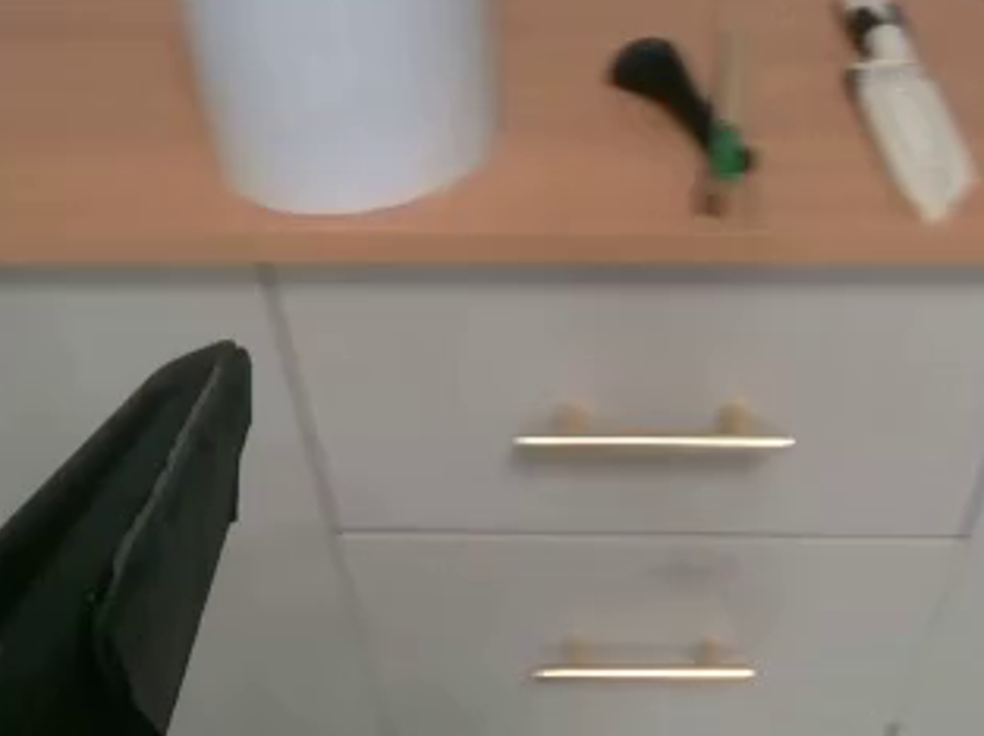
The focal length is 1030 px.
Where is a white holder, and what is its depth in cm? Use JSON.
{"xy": [328, 20], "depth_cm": 41.4}
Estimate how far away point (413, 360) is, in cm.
52.9
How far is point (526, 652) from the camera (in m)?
0.72
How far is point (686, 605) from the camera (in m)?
0.67
